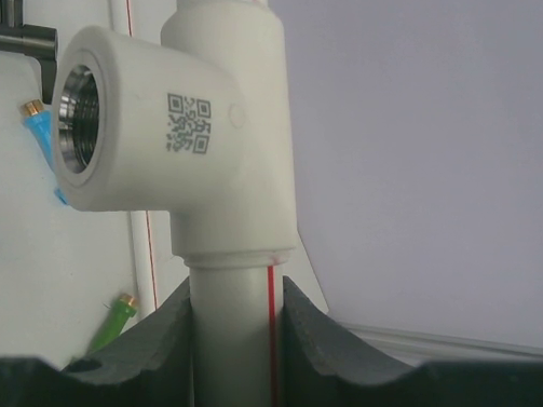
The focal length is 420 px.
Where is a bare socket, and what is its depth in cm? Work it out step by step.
Location: (79, 105)
Opposite edges: (78, 67), (78, 172)
Size in pixels = 172 - 67 = 105 px
Actual size ≈ 2.2 cm
Distance = focal length × actual size / size in pixels = 420 × 2.2 / 105 = 8.8 cm
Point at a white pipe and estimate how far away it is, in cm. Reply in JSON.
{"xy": [232, 358], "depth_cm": 10.8}
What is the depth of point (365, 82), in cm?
54.5
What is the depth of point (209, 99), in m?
0.094
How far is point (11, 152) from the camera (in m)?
0.425
